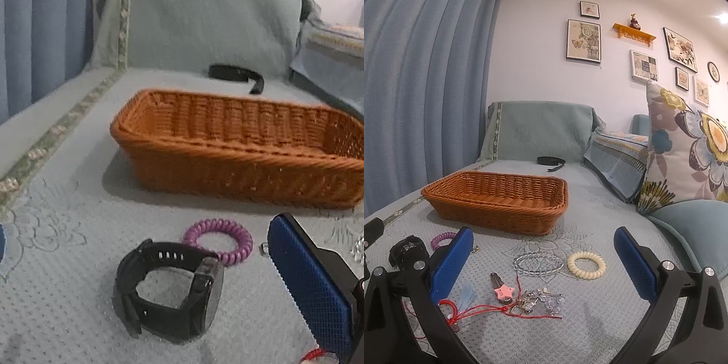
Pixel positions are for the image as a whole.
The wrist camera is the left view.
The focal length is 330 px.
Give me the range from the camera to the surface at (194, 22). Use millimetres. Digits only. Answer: 1094
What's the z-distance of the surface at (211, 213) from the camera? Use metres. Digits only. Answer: 0.300
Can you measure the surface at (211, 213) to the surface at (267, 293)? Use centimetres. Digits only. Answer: 10.2
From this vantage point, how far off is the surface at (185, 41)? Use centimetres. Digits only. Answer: 110.8
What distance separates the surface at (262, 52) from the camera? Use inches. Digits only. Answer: 44.3
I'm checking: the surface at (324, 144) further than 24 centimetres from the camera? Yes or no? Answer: Yes
